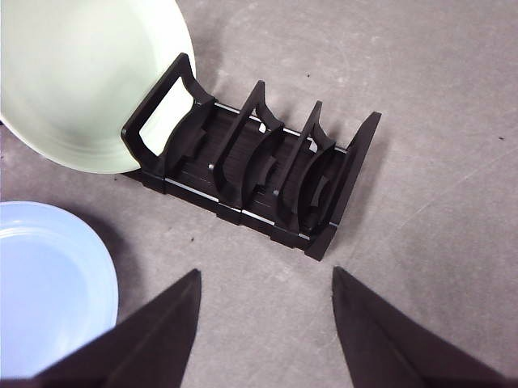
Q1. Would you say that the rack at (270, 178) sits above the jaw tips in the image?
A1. Yes.

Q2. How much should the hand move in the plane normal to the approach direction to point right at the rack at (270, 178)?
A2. 0.2 in right, 1.8 in down.

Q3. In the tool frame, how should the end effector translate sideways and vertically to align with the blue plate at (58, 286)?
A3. 6.9 in left, 4.5 in down.

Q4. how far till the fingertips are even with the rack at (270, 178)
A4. About 9.3 in.

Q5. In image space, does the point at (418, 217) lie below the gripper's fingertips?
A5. No.

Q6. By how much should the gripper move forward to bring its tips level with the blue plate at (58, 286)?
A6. About 6.2 in.

